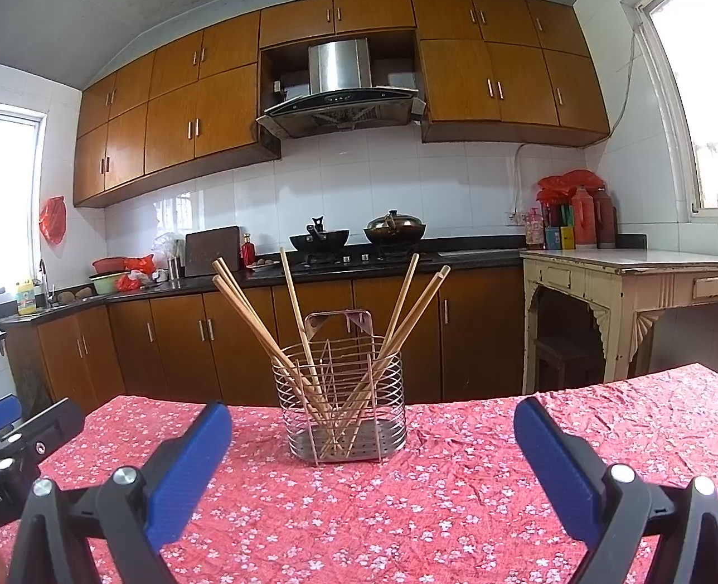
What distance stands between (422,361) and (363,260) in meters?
0.571

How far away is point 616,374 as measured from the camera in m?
0.670

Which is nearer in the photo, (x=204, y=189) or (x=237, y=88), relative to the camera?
(x=237, y=88)

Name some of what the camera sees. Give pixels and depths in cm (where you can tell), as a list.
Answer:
- chopsticks (258, 324)
- basket (344, 407): 37.0 cm

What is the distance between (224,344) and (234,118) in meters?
1.221

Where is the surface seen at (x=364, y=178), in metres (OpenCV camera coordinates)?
(0.031, -0.682, 1.989)

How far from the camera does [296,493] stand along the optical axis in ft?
1.035

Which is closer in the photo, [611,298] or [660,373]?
[660,373]

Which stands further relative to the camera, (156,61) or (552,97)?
(156,61)

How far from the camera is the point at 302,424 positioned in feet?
1.291

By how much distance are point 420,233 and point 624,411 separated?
1407 mm

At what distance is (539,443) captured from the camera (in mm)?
81

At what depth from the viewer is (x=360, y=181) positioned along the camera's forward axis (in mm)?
1995

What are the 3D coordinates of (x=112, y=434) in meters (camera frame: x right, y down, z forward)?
(-0.405, 0.224, 0.414)

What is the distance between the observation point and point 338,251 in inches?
69.32

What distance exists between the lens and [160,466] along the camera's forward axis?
0.071 m

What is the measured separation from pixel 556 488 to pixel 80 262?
9.434 feet

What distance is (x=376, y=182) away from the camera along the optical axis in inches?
78.20
